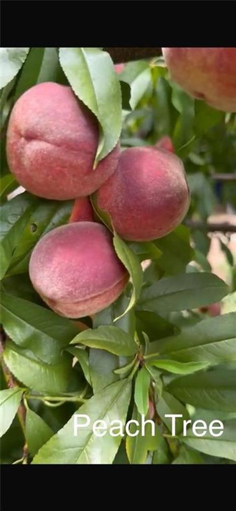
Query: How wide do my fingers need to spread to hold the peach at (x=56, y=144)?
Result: 71 millimeters wide.
